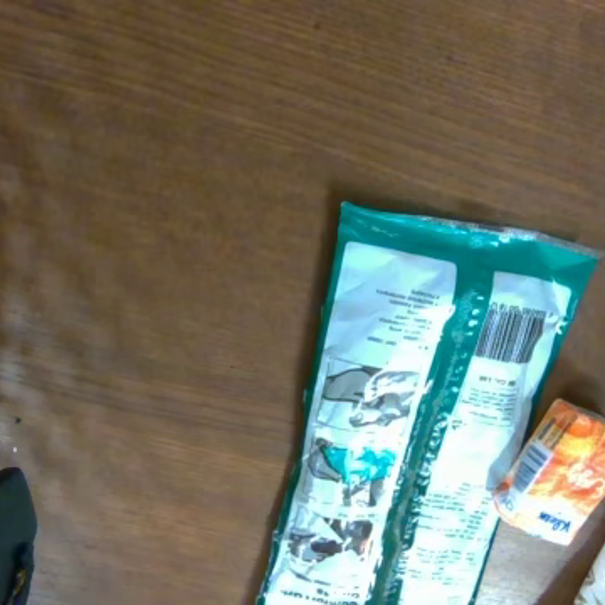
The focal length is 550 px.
Suppose the image were accidentally flipped horizontally. Would the orange packet located at (x=567, y=469) then show up to the right or left of the green-and-white plastic packet located at (x=454, y=294)? Answer: Left
To start with the leftmost of the two items in the image, which should the arm pick up, the orange packet located at (x=567, y=469) or the green-and-white plastic packet located at (x=454, y=294)? Answer: The green-and-white plastic packet
If the photo were a map with north at the top, would the orange packet located at (x=567, y=469) be south of the green-and-white plastic packet located at (x=454, y=294)? Answer: Yes
